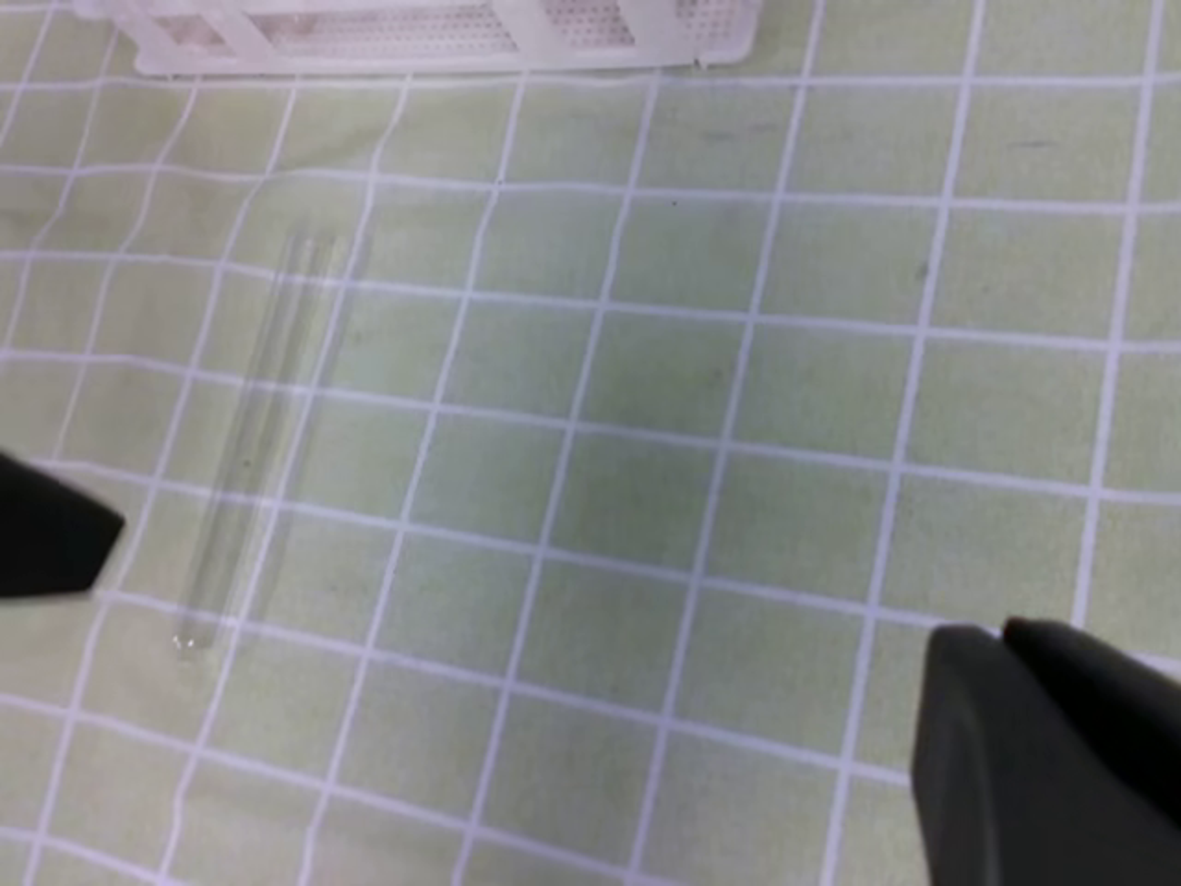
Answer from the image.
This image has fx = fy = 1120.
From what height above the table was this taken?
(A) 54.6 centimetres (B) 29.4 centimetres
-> (B)
